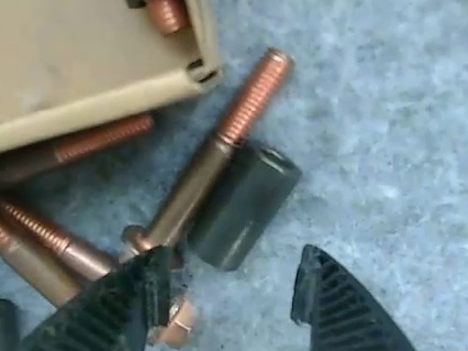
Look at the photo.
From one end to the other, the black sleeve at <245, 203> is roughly 0.037 m.
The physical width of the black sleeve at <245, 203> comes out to 0.018 m.
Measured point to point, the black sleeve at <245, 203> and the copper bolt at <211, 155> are 0.016 m apart.
